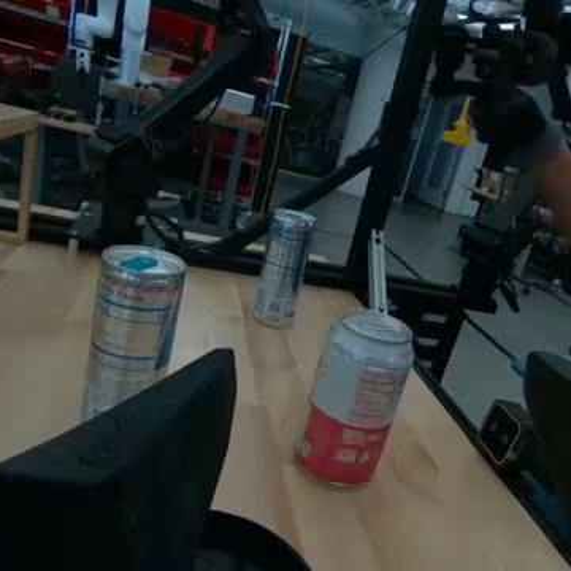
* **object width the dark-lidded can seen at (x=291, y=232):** 0.047 m
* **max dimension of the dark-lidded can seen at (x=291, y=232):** 0.142 m
